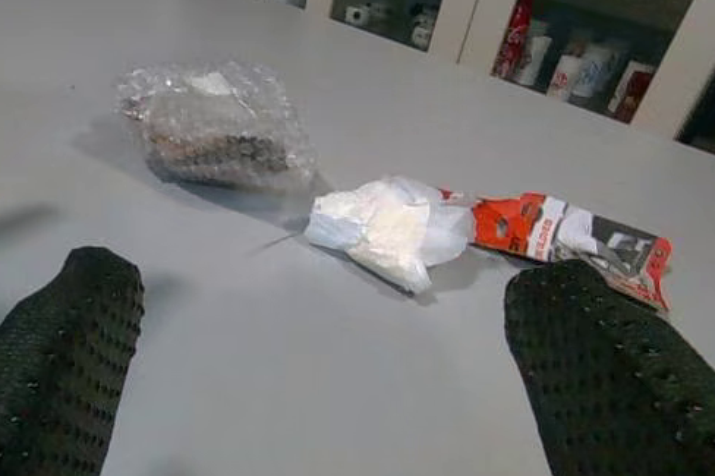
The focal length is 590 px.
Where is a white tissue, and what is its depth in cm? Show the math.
Pixel: (394, 226)
Opposite edges: (329, 193), (456, 257)
Apparent span = √((456 − 329)² + (257 − 193)²) = 142 px
True span ≈ 6.7 cm
Depth = focal length × true span / apparent span = 590 × 6.7 / 142 = 27.8 cm
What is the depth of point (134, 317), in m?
0.096
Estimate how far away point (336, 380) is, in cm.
21.5
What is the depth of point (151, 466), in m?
0.174
